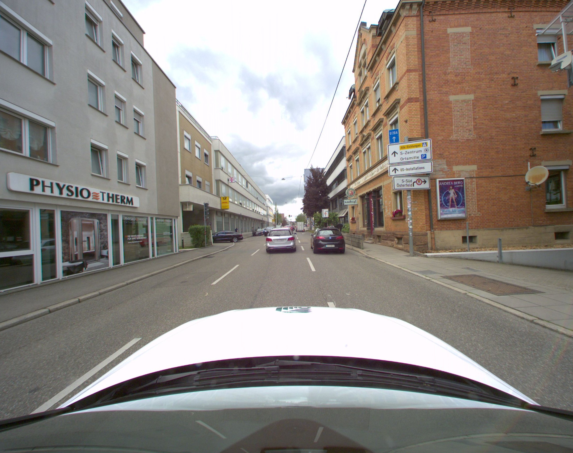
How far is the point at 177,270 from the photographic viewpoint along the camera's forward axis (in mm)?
9182

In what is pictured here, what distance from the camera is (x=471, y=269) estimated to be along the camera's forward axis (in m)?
6.50

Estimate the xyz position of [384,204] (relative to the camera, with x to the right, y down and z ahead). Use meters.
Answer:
(5.74, -1.26, 13.16)

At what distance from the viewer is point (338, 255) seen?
10.9m

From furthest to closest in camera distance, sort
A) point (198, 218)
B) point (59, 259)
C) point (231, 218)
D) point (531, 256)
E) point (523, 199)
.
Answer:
point (231, 218), point (198, 218), point (523, 199), point (531, 256), point (59, 259)

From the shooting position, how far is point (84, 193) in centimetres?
811

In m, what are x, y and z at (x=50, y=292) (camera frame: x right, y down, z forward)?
(-6.44, 1.78, 5.77)

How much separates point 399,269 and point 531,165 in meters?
9.09

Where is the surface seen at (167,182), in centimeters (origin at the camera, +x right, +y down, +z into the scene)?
(-797, -273, 1389)

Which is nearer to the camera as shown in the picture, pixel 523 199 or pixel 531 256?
pixel 531 256

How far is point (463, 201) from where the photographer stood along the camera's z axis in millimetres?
9888

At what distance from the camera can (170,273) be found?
8337mm

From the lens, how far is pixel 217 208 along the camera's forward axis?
27.3 metres

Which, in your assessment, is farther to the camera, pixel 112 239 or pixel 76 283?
pixel 112 239

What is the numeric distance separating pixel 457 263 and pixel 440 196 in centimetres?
356

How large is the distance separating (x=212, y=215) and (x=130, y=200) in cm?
1820

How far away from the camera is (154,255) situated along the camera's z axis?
1255cm

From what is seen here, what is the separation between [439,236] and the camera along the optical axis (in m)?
9.95

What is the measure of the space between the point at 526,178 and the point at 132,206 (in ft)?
61.2

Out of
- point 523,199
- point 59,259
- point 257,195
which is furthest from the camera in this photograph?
point 257,195

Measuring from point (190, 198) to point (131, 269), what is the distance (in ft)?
40.3

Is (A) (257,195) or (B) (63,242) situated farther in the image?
(A) (257,195)

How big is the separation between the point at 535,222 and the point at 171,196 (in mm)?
19873
